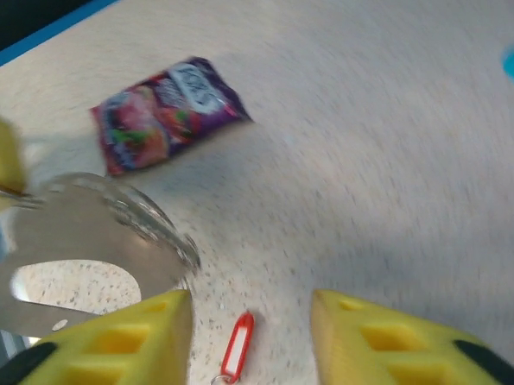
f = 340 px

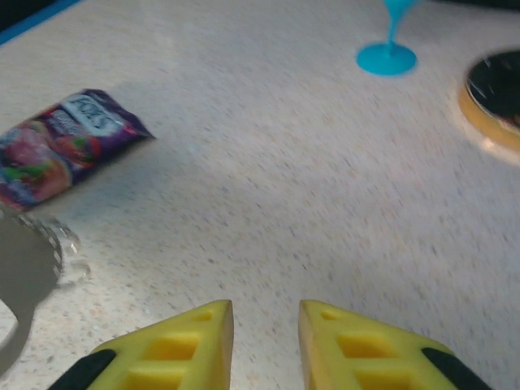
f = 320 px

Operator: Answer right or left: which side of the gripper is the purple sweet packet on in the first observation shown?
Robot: left
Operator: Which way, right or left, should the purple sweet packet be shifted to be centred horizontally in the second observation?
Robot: right
